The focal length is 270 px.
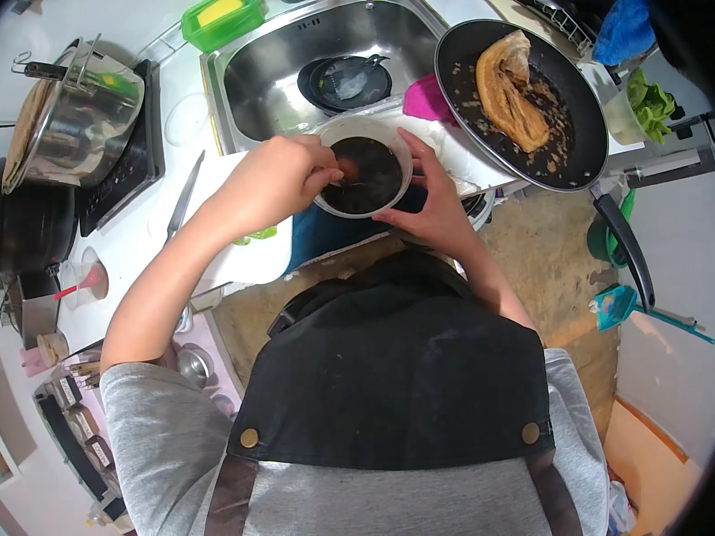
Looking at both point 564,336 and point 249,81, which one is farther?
point 564,336

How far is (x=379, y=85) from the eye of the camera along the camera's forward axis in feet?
1.649

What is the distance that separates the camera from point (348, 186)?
31.0cm

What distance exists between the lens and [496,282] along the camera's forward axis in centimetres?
28.4

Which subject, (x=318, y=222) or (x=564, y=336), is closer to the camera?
(x=318, y=222)

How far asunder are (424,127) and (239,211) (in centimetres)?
29.7

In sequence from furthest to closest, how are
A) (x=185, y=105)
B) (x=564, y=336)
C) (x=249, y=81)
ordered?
(x=564, y=336), (x=249, y=81), (x=185, y=105)

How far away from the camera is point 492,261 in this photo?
0.945ft

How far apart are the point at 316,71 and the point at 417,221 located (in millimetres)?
463

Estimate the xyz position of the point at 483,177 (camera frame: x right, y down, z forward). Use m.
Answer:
(0.187, -0.134, 0.358)

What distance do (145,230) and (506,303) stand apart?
0.608 meters

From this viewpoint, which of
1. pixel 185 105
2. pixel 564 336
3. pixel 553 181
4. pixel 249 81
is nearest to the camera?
pixel 553 181

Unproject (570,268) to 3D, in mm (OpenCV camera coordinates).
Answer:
(1218, -18, 1201)

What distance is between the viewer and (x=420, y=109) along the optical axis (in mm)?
348

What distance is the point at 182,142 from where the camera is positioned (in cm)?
39.3

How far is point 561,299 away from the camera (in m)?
1.217

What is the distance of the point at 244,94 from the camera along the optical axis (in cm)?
47.9

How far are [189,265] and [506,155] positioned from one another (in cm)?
40.0

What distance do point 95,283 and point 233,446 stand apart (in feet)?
2.003

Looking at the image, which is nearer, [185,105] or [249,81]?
[185,105]

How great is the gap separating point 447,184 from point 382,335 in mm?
173

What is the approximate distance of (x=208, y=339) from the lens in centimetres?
132.3

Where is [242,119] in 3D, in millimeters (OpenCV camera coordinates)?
(-242, -332, 500)
